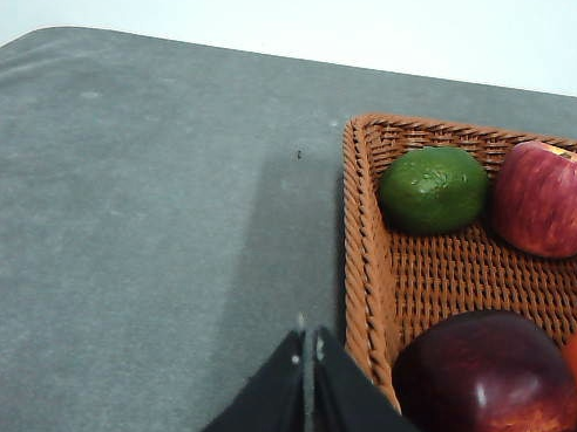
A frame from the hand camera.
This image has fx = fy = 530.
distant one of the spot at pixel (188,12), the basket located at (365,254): The spot at pixel (188,12).
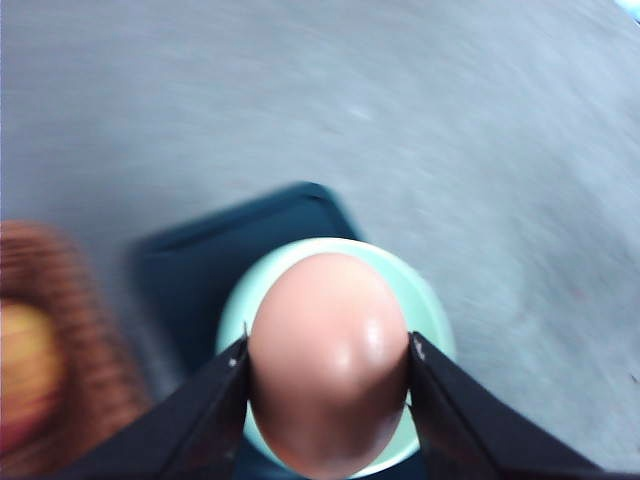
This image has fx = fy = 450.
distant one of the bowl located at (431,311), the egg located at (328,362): The bowl.
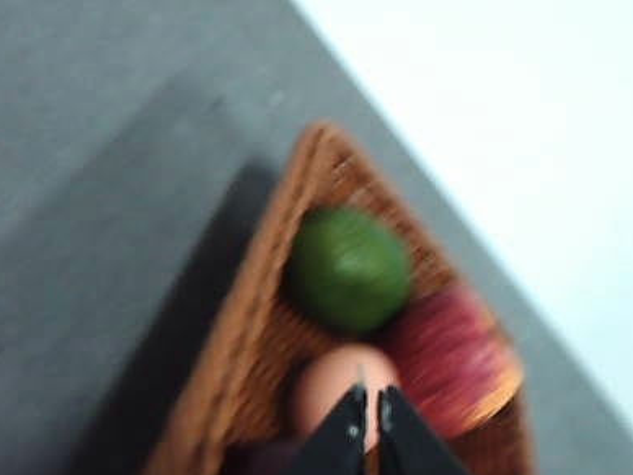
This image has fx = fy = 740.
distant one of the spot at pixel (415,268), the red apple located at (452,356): The spot at pixel (415,268).
